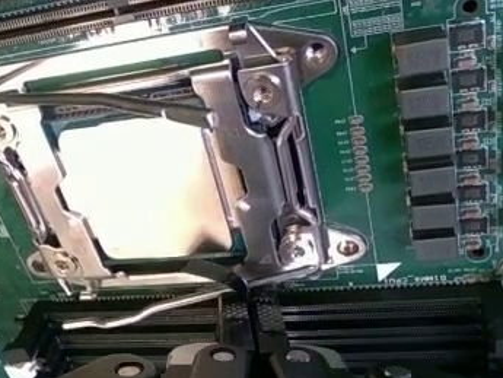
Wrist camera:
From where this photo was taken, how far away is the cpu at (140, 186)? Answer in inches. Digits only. 5.8
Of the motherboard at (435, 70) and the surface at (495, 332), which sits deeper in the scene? surface at (495, 332)
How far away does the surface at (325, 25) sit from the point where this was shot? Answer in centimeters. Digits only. 12.4
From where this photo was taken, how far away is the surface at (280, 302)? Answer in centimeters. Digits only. 17.2
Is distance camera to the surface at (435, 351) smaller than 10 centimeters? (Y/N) N.
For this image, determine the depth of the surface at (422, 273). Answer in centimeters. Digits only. 16.2
